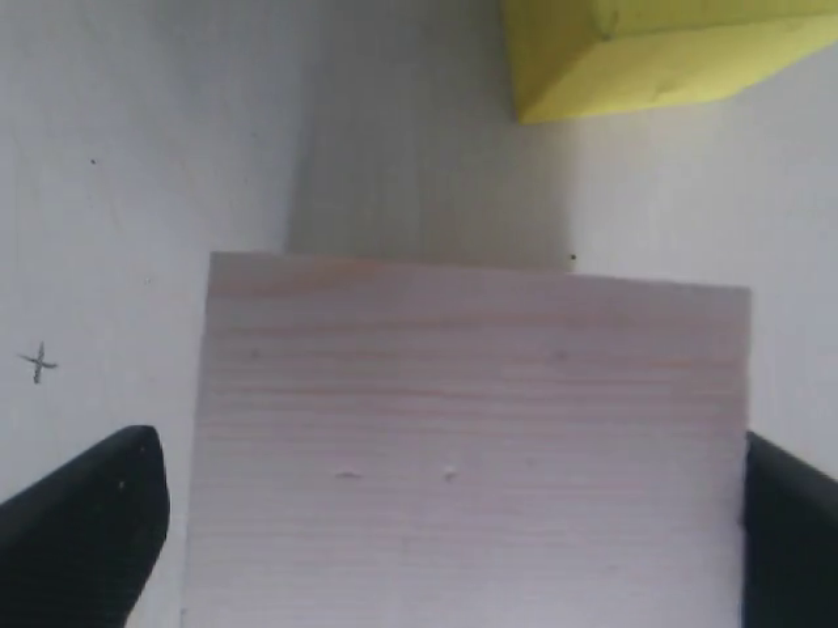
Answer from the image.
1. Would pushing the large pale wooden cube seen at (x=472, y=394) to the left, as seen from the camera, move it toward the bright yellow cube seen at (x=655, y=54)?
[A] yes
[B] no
B
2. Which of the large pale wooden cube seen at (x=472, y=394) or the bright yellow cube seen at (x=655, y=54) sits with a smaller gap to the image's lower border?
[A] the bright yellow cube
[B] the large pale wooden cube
B
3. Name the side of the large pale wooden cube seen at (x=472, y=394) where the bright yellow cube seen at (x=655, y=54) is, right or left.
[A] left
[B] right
B
